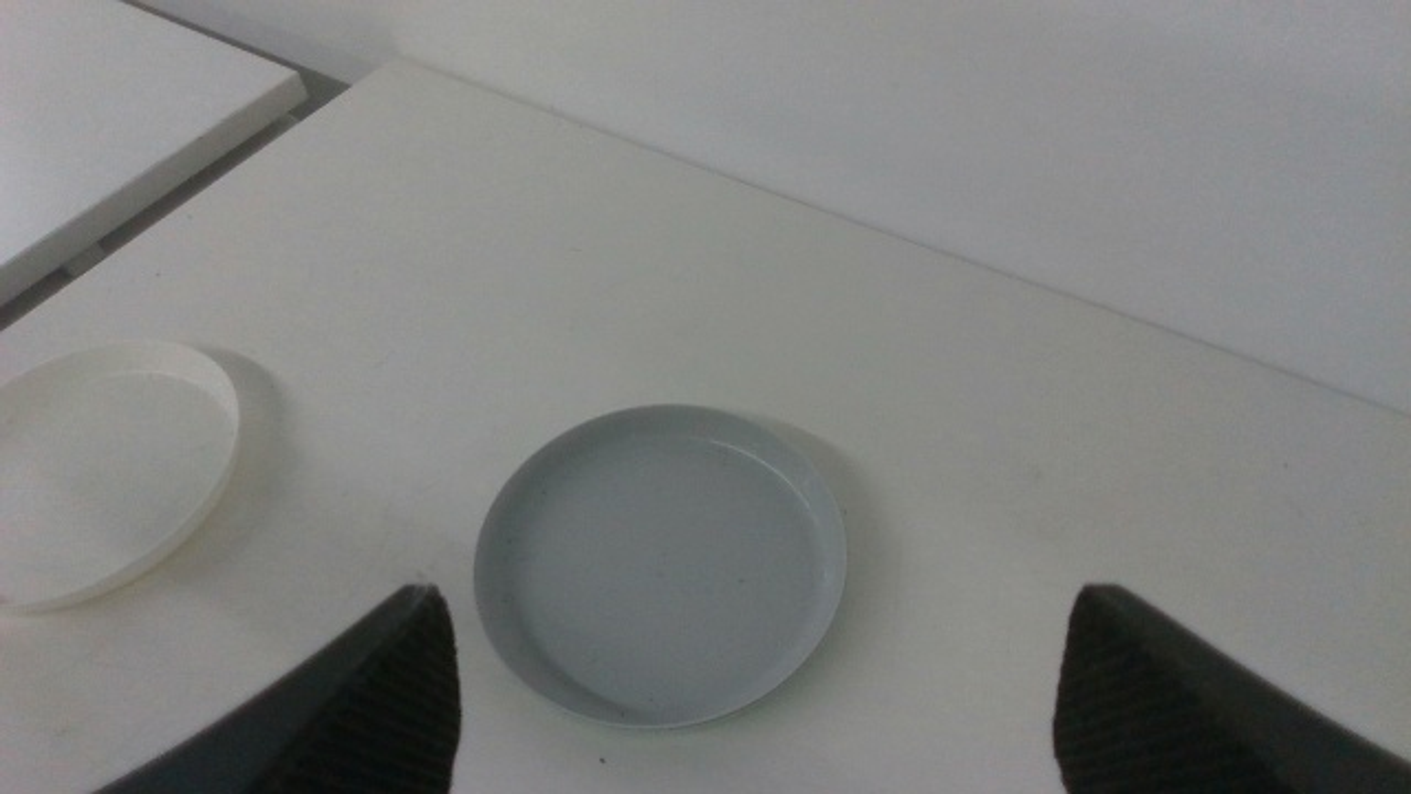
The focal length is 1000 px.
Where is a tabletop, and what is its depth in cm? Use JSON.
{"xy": [1059, 508], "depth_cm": 53.1}
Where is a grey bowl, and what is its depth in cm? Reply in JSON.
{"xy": [664, 561], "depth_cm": 51.5}
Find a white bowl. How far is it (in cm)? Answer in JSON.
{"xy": [100, 468], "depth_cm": 58.1}
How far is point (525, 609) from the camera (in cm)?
50.3
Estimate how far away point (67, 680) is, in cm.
50.1
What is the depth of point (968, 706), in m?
0.465
